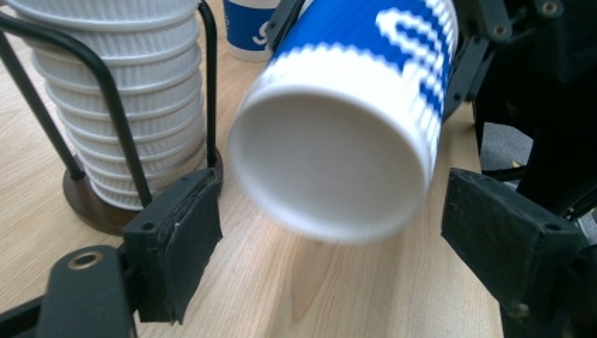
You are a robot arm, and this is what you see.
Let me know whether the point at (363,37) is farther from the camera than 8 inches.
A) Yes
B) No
B)
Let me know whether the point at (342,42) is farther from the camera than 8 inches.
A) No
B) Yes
A)
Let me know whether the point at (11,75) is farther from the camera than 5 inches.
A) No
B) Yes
B)
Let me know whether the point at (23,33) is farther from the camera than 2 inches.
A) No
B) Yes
B)
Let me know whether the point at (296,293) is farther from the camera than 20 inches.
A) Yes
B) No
B)
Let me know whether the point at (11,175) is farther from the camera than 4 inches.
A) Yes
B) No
A)
